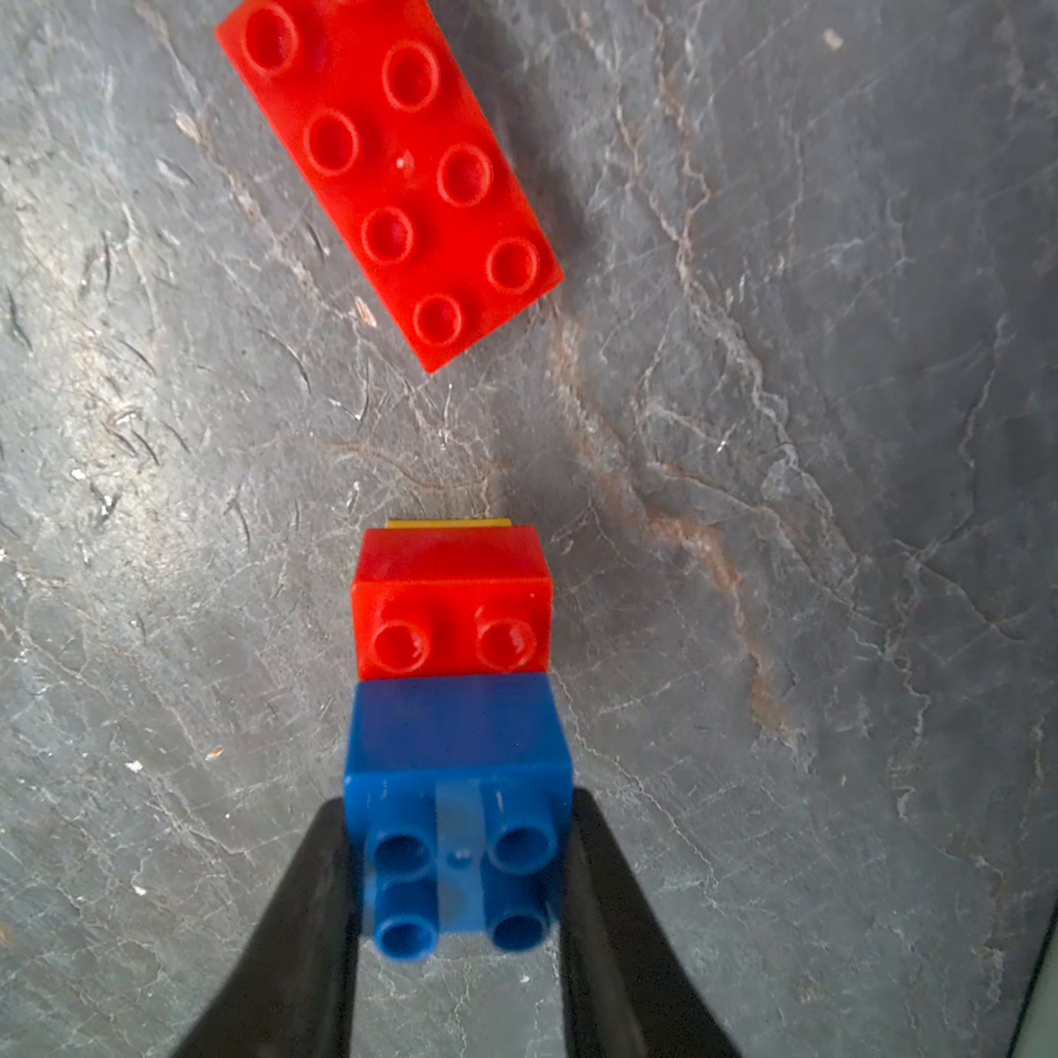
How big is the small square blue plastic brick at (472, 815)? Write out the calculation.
Physical size ≈ 3.1 cm
Edge pixels: (346, 822), (571, 811)
Size in the image = √((571 - 346)² + (822 - 811)²) = 225 px
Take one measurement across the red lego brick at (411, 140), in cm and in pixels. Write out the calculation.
Physical size ≈ 3.1 cm
Edge pixels: (318, 199), (475, 101)
Size in the image = √((475 - 318)² + (199 - 101)²) = 185 px
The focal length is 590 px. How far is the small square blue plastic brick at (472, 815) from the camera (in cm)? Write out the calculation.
Distance = focal length × physical size / size in the image = 590 × 3.1 / 225 = 8.1 cm
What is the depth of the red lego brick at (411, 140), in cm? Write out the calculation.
Distance = focal length × physical size / size in the image = 590 × 3.1 / 185 = 9.9 cm
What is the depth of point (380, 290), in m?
0.11
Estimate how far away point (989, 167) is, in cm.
12.3
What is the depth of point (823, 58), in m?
0.12
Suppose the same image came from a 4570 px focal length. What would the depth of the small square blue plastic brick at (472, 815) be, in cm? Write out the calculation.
Distance = focal length × physical size / size in the image = 4570 × 3.1 / 225 = 63.0 cm
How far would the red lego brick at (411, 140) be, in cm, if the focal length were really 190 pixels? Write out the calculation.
Distance = focal length × physical size / size in the image = 190 × 3.1 / 185 = 3.2 cm
